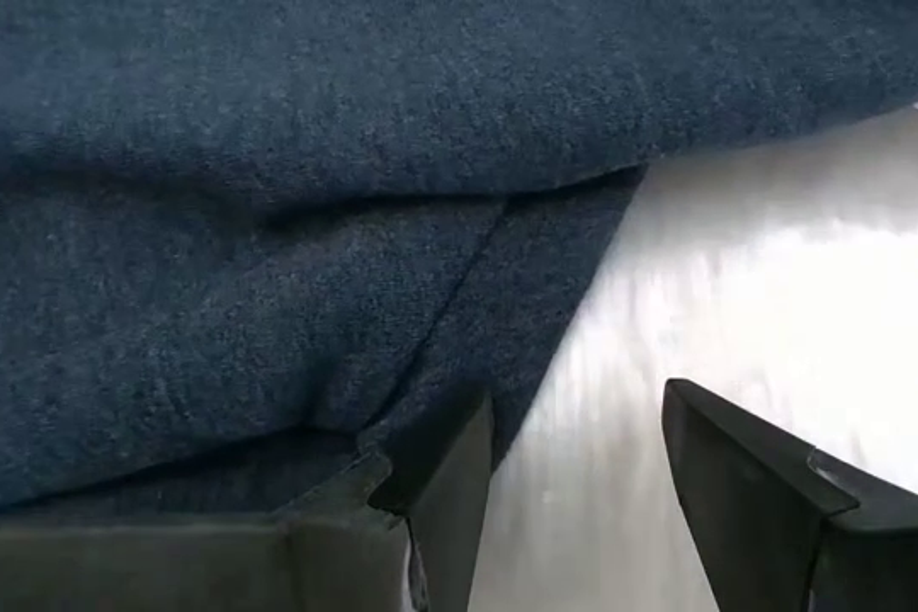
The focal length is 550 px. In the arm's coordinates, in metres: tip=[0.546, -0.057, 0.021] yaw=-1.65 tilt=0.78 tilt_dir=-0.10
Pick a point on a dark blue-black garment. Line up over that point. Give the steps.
Dark blue-black garment: pixel (306, 196)
Going straight down, the gripper lands at: (570, 421)
Offset right in the image ≈ -0.055 m
Offset up in the image ≈ 0.042 m
Image right, in the arm's axes = (cos(yaw), sin(yaw)) = (cos(-1.65), sin(-1.65)) = (-0.079, -0.997)
Image up, in the arm's axes = (-sin(yaw), cos(yaw)) = (0.997, -0.079)
Move = offset right * image right + offset up * image up = -0.055 * (-0.079, -0.997) + 0.042 * (0.997, -0.079) = (0.046, 0.052) m
Target = tip + move = (0.546, -0.057) + (0.046, 0.052) = (0.592, -0.005) m
Length of the move = sqrt(0.046^2 + 0.052^2) = 0.069 m
Lined up to begin with (within 0.02 m)? 0.069 >= 0.02, so no
